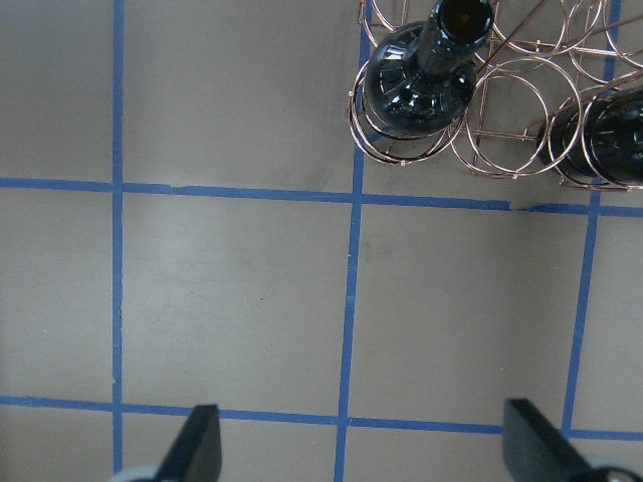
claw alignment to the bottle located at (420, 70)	right 4.2cm and up 14.1cm
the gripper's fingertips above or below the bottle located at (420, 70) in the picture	below
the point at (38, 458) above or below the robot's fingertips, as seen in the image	below
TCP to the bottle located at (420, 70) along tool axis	11.7cm
